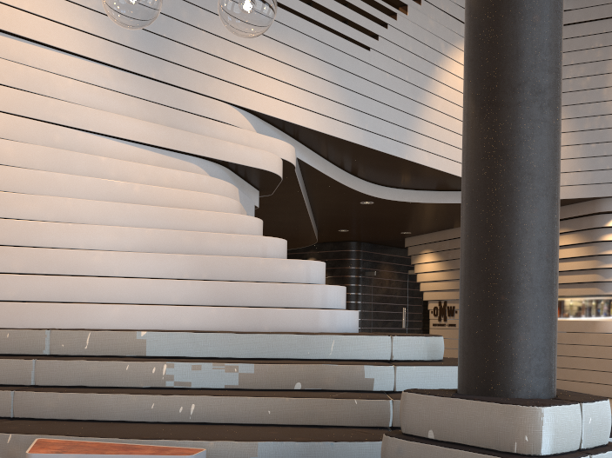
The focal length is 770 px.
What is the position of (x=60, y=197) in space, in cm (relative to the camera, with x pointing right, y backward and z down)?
(-165, -514, -21)

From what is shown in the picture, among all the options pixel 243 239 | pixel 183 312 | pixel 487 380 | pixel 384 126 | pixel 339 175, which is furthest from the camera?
pixel 339 175

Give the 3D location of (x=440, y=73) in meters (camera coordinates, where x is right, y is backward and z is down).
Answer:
(1.64, -9.82, -1.88)

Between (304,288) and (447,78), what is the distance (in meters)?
5.35

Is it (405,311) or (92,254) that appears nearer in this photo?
(92,254)

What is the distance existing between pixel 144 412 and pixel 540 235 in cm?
247

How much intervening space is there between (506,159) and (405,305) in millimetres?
12756

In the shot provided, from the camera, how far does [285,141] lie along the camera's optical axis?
25.8 feet

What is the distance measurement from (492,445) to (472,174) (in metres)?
1.05

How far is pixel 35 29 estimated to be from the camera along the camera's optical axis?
5.36 m

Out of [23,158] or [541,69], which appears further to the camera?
[23,158]

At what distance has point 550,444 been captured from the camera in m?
2.62

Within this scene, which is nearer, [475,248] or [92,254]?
[475,248]

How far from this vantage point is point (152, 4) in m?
2.16

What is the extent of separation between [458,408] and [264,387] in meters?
1.99

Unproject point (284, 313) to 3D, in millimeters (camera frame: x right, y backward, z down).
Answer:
(-149, -5236, 578)

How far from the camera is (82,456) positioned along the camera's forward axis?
10.8ft

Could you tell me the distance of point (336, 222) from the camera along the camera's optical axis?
1327 centimetres

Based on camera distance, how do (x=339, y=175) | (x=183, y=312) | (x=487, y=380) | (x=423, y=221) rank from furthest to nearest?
(x=423, y=221)
(x=339, y=175)
(x=183, y=312)
(x=487, y=380)

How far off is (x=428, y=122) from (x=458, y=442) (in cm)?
712

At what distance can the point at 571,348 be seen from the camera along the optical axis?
37.8 feet

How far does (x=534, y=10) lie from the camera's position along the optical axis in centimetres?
306

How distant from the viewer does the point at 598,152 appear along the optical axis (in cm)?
1053
